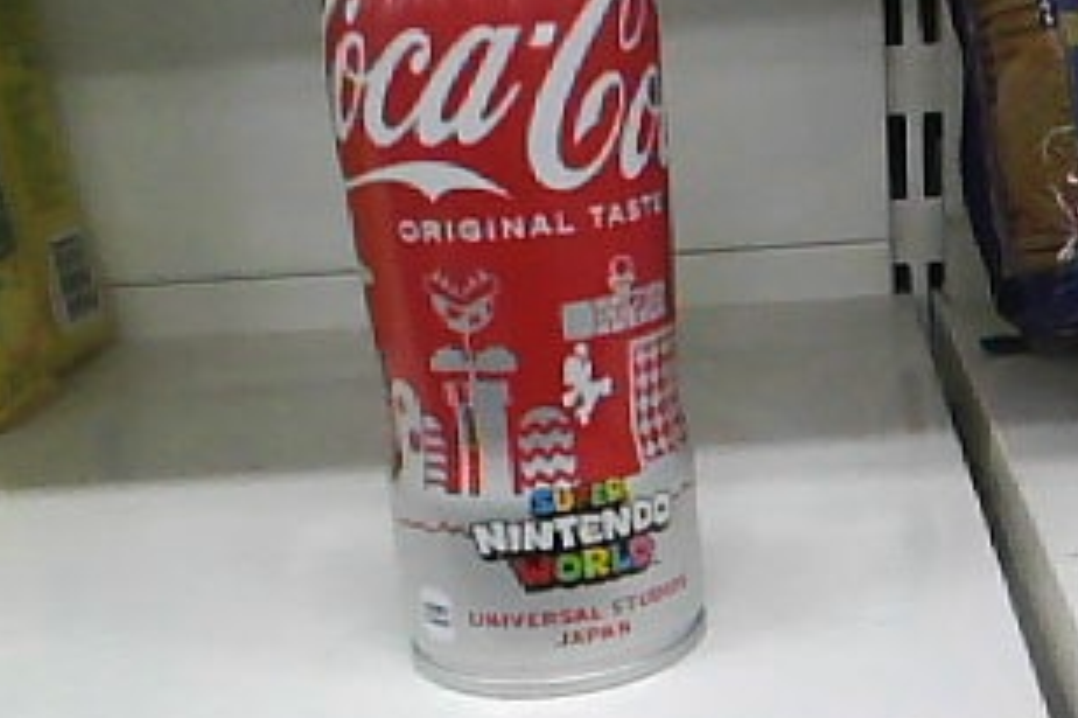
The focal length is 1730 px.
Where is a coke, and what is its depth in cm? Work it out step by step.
Position in the image: (488, 5)
Edges: (351, 221), (665, 197)
Apparent size = sqrt((665 - 351)**2 + (221 - 197)**2) = 315 px
Actual size ~ 4.9 cm
Depth = focal length * actual size / apparent size = 1730 * 4.9 / 315 = 26.9 cm
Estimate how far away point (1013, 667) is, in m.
0.28
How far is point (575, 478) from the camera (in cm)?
27.4
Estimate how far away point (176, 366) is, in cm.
54.8
